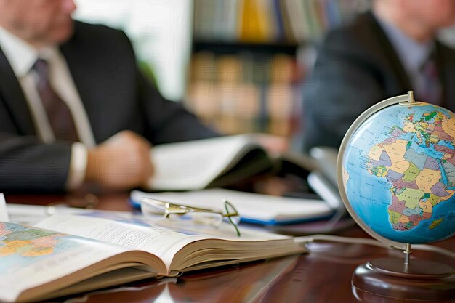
Find the distance between the open book held in hands at column 215, row 163 and the camera.
a: 2.94 m
b: 1.93 m
b
Along the viewing direction, how far away is the shirt cuff?
a: 1.15 m
b: 1.83 m
b
camera to the eyeglasses distance pls
a: 2.82 m
b: 1.42 m
c: 0.72 m
b
